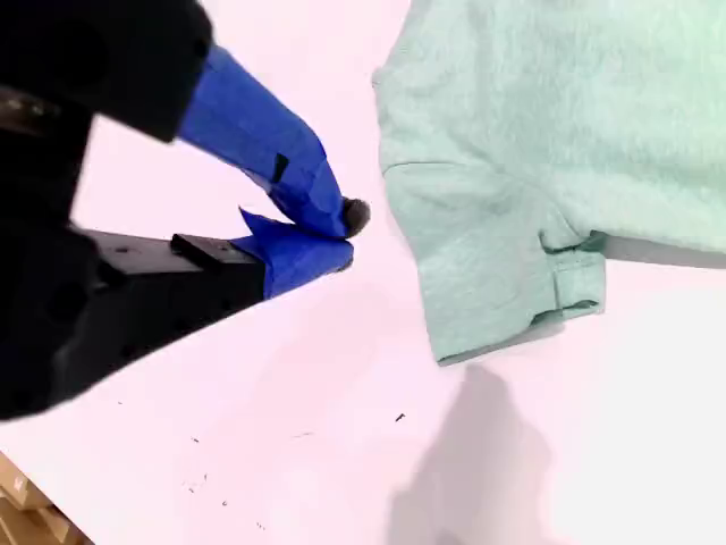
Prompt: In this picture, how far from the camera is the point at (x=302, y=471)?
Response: 0.206 m

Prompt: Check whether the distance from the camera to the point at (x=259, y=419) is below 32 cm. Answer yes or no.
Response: yes

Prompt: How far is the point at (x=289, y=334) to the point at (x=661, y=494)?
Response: 0.152 m

